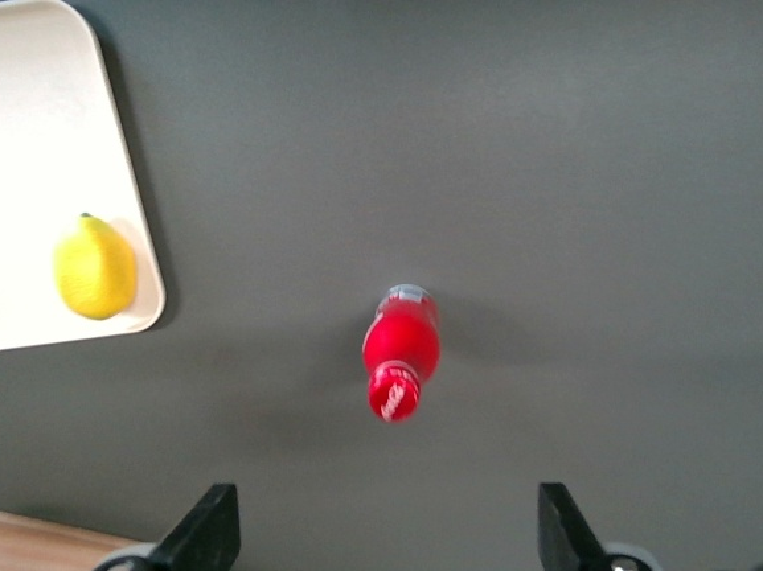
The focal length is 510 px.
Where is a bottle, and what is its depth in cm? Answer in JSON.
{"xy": [401, 349], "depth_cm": 29.6}
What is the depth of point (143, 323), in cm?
43.2
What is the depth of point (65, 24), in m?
0.380
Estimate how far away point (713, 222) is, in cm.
40.3
